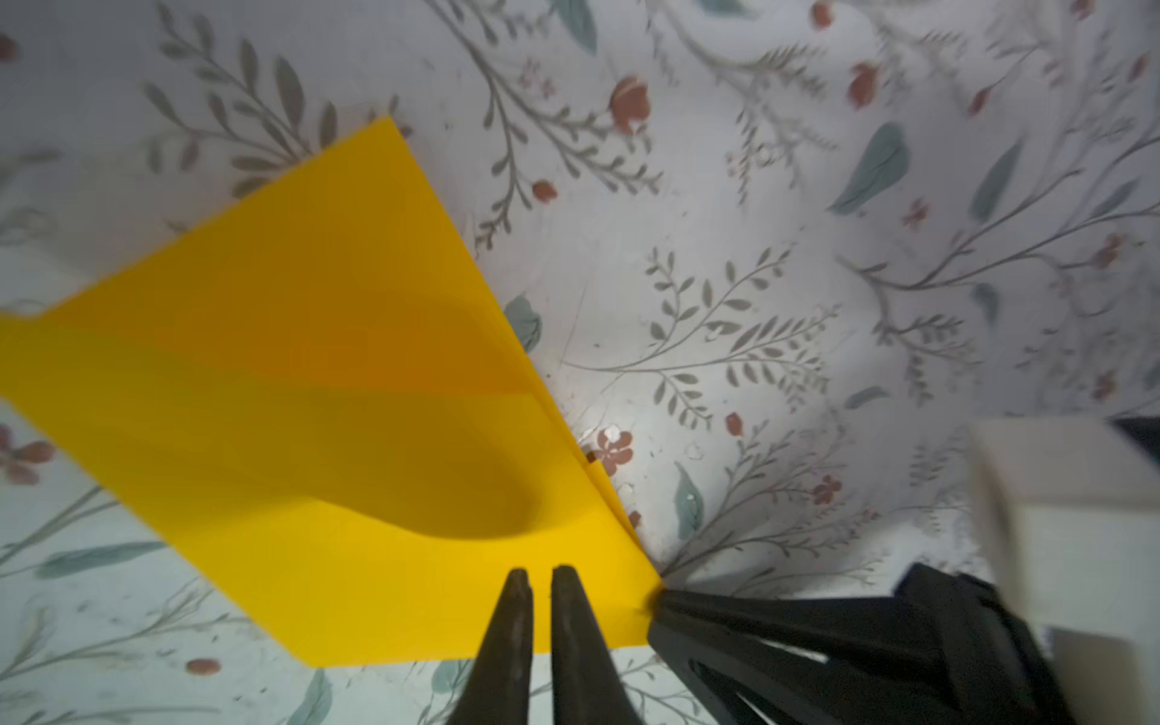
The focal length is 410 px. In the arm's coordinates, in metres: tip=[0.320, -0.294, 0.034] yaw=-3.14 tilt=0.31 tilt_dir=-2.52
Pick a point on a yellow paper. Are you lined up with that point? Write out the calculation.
Yellow paper: pixel (292, 386)
Spot straight below the gripper: (513, 501)
Gap right in the picture ≈ -0.054 m
Gap up in the picture ≈ 0.041 m
Picture right, in the arm's axes = (cos(yaw), sin(yaw)) = (cos(-3.14), sin(-3.14)) = (-1.000, -0.002)
Picture up, in the arm's axes = (-sin(yaw), cos(yaw)) = (0.002, -1.000)
Move = gap right · picture right + gap up · picture up = -0.054 · (-1.000, -0.002) + 0.041 · (0.002, -1.000) = (0.054, -0.041) m
Target = tip + move = (0.320, -0.294) + (0.054, -0.041) = (0.374, -0.335) m
Distance to move = √(0.054² + (-0.041)²) = 0.068 m
Lined up (within 0.02 m)? 0.068 ≥ 0.02, so no
